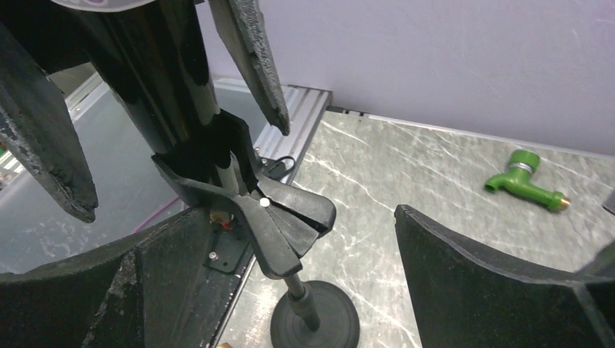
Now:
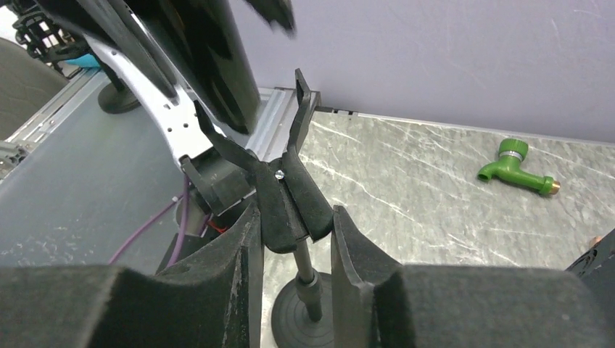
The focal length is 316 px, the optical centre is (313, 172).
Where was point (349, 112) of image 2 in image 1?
[360, 113]
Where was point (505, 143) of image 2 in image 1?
[516, 155]
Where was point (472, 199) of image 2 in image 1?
[476, 209]
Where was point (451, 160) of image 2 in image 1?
[458, 168]
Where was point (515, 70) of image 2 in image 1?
[532, 79]
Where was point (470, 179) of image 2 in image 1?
[476, 189]
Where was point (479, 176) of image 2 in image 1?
[486, 187]
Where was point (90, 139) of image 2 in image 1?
[110, 128]
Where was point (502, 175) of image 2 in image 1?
[510, 187]
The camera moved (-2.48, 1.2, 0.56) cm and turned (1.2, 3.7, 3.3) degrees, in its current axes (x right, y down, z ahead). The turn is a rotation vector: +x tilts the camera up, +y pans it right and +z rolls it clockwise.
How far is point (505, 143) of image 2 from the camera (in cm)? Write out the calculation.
Match in image 1: (516, 155)
Lens distortion: small
With the camera's turn undone = (516, 155) rotated by (-1.2, -3.7, -3.3) degrees = (487, 152)
Disparity in x = 487 - 505 = -18 px
Pixels from centre = 487 - 313 = 174 px
Depth = (focal length * move right - pixels from centre * move ahead) / disparity = (316 * (-2.48) - 174 * 0.56) / (-18) = (-783.68 - 97.44) / (-18) = -881.12 / (-18) = 49.0 cm
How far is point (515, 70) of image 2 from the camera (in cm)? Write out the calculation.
Match in image 1: (532, 79)
Lens distortion: small
With the camera's turn undone = (532, 79) rotated by (-1.2, -3.7, -3.3) degrees = (497, 78)
Disparity in x = 497 - 515 = -18 px
Pixels from centre = 497 - 313 = 184 px
Depth = (focal length * move right - pixels from centre * move ahead) / disparity = (316 * (-2.48) - 184 * 0.56) / (-18) = (-783.68 - 103.04) / (-18) = -886.72 / (-18) = 49.3 cm
